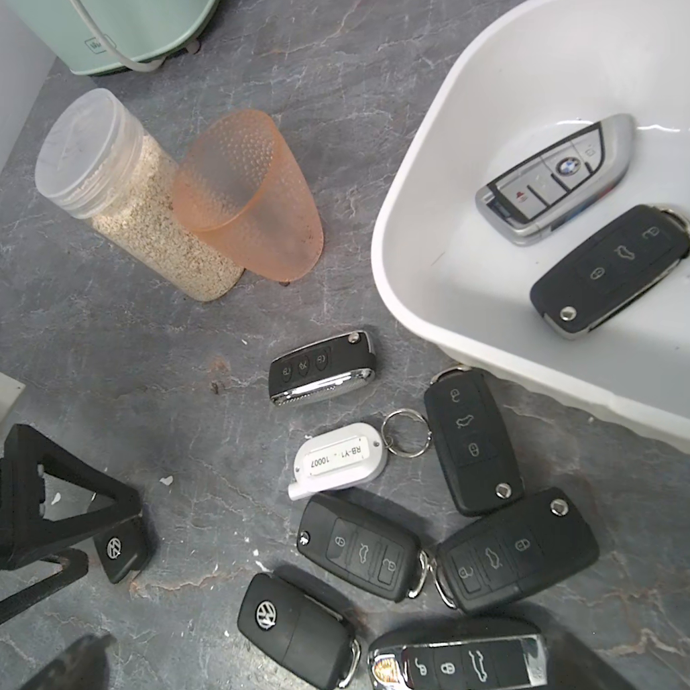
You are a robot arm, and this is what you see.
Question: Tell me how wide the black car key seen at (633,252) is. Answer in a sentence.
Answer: It's about 3.4 centimetres across.

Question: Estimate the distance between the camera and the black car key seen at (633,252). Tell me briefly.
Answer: Roughly 20.1 centimetres from the viewpoint.

